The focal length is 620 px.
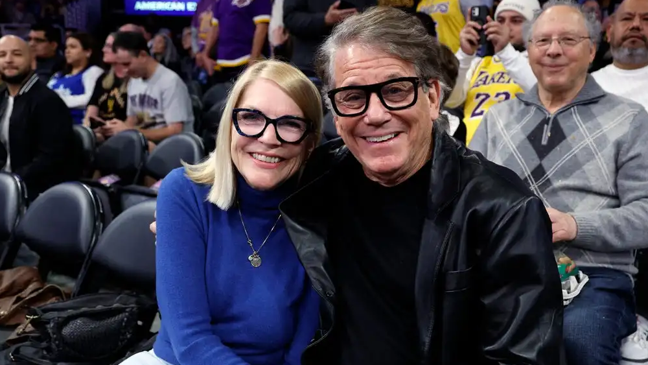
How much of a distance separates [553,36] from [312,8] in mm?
2107

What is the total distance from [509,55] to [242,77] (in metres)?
1.52

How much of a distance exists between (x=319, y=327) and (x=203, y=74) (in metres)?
6.93

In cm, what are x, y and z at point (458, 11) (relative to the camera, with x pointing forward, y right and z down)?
(397, 87, -110)

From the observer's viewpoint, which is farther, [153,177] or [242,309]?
[153,177]

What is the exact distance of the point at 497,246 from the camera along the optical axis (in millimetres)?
1189

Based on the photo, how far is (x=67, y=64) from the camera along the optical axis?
585 cm

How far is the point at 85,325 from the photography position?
195 centimetres

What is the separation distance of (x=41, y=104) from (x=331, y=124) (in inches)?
71.7

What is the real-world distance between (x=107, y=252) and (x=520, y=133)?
1506mm

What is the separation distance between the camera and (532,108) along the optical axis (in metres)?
2.06

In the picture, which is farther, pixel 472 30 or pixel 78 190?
pixel 472 30

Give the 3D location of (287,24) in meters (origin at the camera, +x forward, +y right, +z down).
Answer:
(3.87, -0.23, -0.99)

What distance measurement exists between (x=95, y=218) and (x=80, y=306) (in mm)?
494

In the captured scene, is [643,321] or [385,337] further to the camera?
[643,321]

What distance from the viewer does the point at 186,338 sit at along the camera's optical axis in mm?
1464

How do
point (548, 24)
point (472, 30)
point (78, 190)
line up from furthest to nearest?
point (472, 30) → point (78, 190) → point (548, 24)

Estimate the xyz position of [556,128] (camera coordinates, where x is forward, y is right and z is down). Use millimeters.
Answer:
(1969, 750, -173)

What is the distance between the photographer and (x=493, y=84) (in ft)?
9.59

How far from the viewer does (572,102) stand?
77.5 inches

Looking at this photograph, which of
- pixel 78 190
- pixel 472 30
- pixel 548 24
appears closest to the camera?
pixel 548 24

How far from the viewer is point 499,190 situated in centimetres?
123

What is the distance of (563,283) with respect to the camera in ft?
5.77
